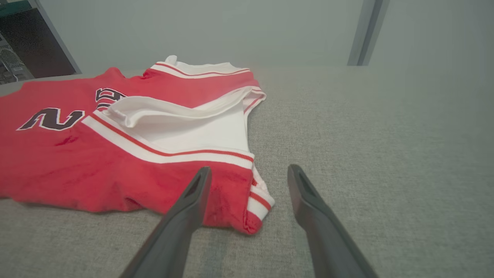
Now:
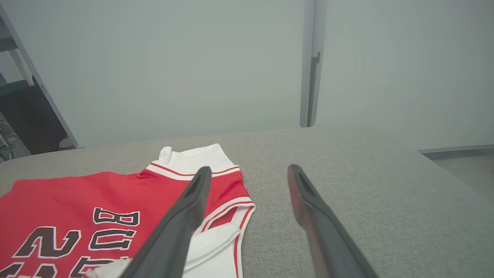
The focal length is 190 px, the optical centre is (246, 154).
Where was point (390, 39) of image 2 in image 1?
out of view
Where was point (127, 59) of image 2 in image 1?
out of view
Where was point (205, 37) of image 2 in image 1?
out of view
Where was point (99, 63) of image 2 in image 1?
out of view
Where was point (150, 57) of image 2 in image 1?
out of view
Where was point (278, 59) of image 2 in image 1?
out of view
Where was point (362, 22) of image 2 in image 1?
out of view
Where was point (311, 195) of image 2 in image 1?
on the gripper
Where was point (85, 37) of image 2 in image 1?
out of view
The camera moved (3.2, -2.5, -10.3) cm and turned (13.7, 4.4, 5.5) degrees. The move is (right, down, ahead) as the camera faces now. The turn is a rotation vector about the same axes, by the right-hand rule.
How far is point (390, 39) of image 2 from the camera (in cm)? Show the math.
Same point in image 1: out of view, so can't triangulate
Depth by eye: about 60.4 cm
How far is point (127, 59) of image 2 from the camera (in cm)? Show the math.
Same point in image 1: out of view, so can't triangulate
Depth by eye: about 63.2 cm
